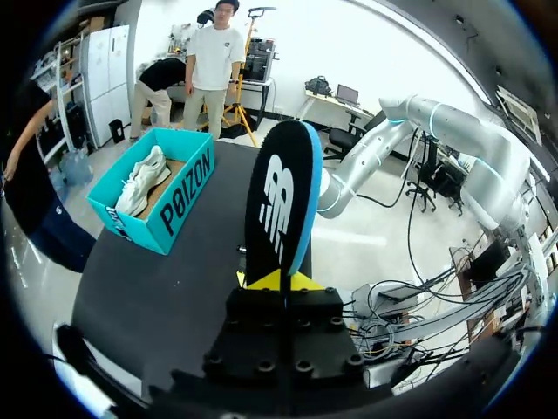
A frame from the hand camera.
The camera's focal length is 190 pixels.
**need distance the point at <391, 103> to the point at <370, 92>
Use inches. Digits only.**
115.8

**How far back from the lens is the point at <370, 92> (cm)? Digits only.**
251.9

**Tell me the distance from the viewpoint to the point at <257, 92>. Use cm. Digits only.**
279.2

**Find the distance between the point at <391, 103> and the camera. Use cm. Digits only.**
41.9

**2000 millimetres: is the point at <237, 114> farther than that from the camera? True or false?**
true

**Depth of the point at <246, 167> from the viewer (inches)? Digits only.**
29.6

